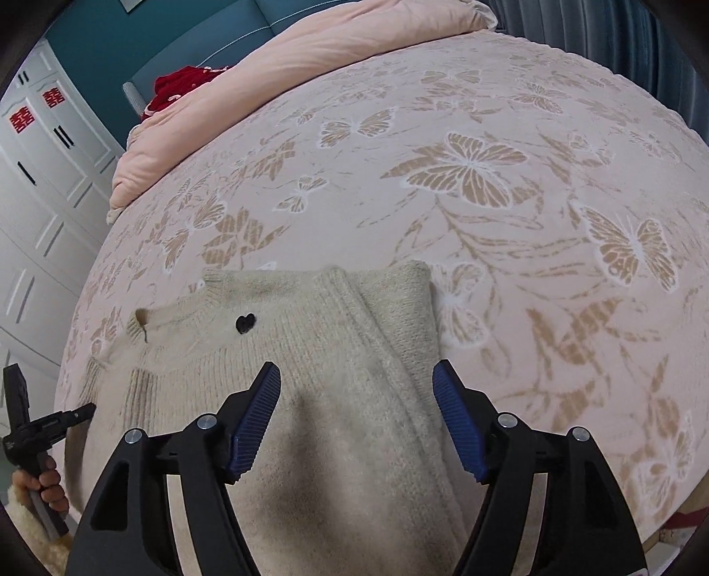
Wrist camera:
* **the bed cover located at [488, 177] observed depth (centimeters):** 21.2
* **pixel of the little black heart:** [245, 324]
